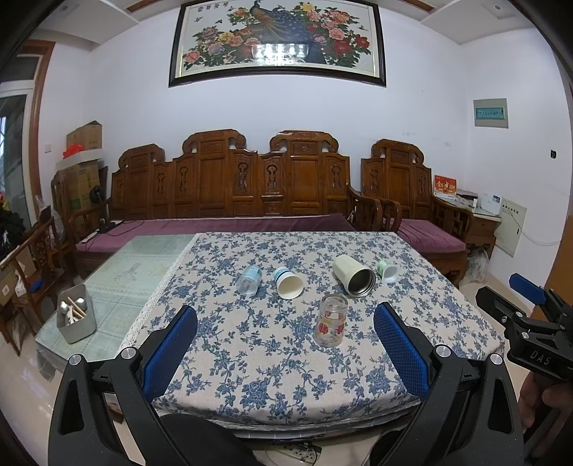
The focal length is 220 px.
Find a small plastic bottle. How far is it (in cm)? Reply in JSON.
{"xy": [249, 280], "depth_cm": 58.4}
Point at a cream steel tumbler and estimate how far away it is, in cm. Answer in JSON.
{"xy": [354, 275], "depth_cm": 60.5}
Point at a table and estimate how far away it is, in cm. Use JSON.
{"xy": [135, 265], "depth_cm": 72.1}
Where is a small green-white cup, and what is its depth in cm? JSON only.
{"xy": [386, 270], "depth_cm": 64.1}
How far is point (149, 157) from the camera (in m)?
1.528
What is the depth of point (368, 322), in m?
0.496
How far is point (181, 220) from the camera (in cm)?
155.7
